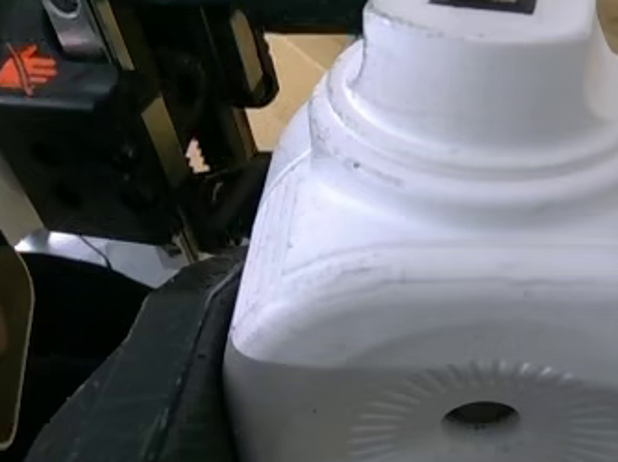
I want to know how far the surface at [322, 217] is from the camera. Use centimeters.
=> 7.2
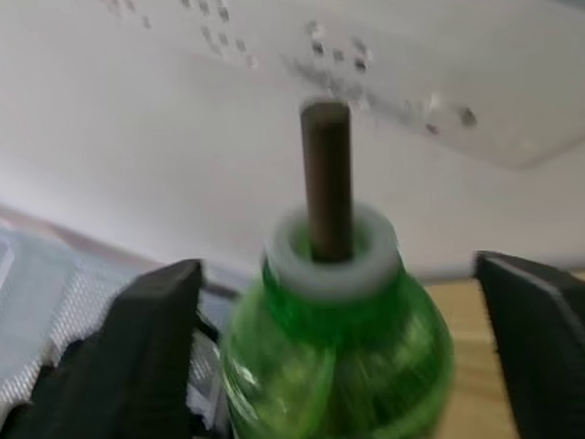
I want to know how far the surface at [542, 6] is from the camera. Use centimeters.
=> 11.6
